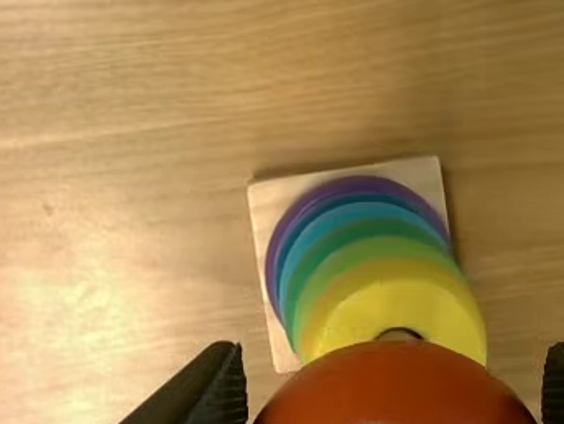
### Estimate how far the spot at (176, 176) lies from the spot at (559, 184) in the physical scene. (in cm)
about 18 cm

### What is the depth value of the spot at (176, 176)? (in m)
about 0.30 m

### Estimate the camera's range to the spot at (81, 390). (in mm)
about 308 mm

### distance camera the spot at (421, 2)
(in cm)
about 28 cm

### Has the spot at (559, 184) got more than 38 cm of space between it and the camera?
nope

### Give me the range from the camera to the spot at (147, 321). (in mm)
about 304 mm

